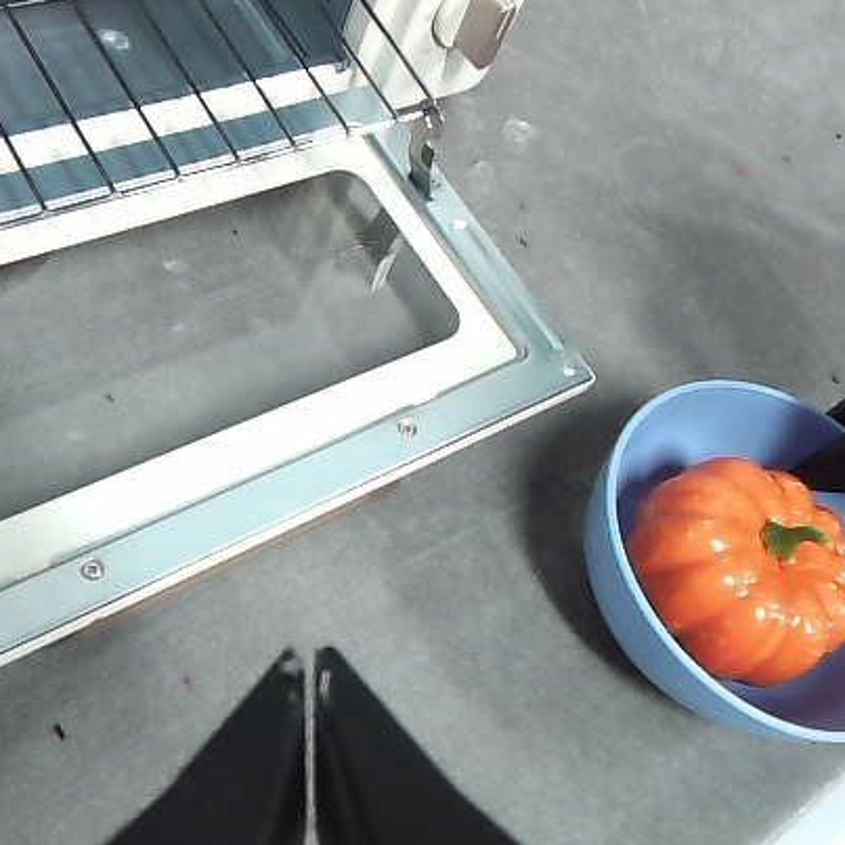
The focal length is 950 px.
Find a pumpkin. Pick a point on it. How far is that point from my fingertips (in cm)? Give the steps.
Where the fingertips would meet: pixel (319, 678), depth ≈ 12.3 cm
Pumpkin: pixel (749, 575), depth ≈ 32.8 cm
Forward = object depth - fingertip depth = 32.8 - 12.3 = 20.5 cm
Right of the fingertips ≈ 14.9 cm
Down from the fingertips ≈ 1.4 cm
Total distance = √(forward² + right² + down²) = √(20.5² + 14.9² + 1.4²) = 25.4 cm
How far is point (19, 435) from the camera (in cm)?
34.1
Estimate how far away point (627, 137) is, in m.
0.509
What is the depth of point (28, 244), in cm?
34.4
